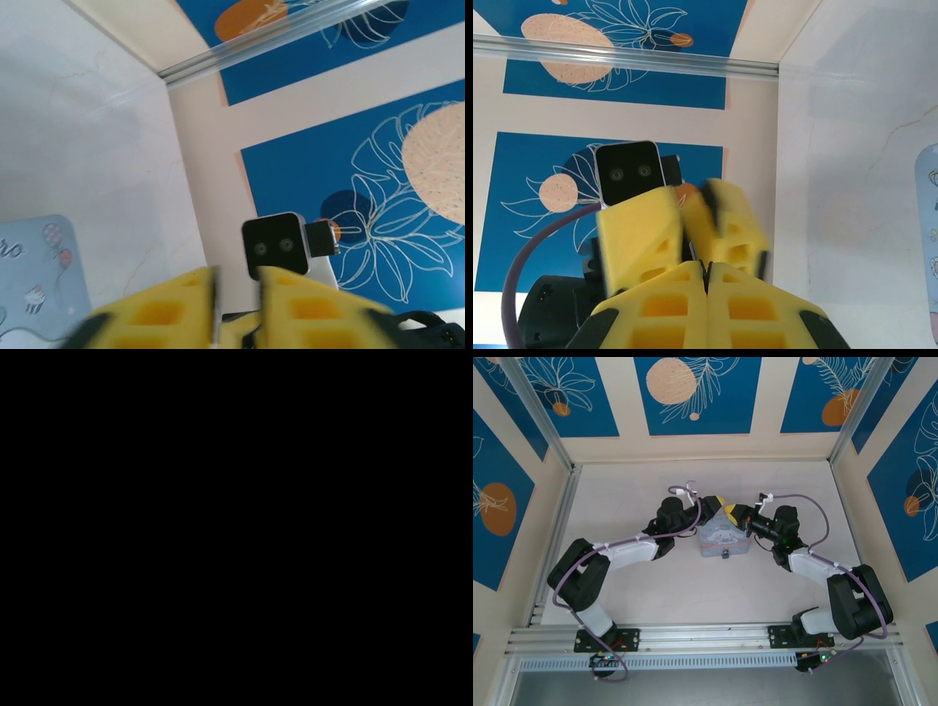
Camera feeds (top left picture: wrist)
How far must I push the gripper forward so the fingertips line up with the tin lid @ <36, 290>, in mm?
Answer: 61 millimeters in the pointing direction.
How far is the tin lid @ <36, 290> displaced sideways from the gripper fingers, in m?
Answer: It comes to 0.128 meters left.
